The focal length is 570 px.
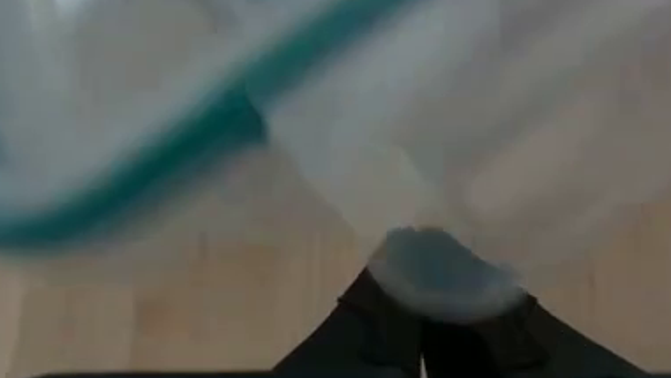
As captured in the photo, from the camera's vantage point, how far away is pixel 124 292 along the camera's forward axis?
0.566 ft

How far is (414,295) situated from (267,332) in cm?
8.0

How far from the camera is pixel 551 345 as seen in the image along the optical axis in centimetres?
6.3

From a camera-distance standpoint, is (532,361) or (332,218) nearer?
(532,361)

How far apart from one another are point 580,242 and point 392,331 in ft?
0.28

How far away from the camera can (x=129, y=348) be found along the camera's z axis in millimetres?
163

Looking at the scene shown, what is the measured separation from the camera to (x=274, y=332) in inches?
5.90

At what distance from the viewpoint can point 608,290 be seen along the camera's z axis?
0.12 m

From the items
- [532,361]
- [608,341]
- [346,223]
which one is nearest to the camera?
[532,361]

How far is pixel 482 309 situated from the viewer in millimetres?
73

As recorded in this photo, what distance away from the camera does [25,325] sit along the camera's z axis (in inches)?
7.00

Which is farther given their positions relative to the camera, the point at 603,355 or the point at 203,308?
the point at 203,308

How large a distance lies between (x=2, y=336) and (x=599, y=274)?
0.17 meters

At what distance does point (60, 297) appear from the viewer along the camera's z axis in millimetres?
180

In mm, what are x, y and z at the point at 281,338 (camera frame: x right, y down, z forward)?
(-13, 38, 148)

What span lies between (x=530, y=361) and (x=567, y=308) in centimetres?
7.4

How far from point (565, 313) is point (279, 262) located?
2.91 inches

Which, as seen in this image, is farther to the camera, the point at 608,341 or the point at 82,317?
the point at 82,317

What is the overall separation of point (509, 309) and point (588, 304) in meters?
0.06

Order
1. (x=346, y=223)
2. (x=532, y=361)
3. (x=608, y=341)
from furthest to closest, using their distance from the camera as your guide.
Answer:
(x=346, y=223), (x=608, y=341), (x=532, y=361)

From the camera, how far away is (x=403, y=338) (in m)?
0.07

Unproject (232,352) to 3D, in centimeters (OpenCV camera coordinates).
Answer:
(-2.6, 4.2, 15.2)

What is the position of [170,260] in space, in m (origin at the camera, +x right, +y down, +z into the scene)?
(-0.048, 0.021, 0.173)
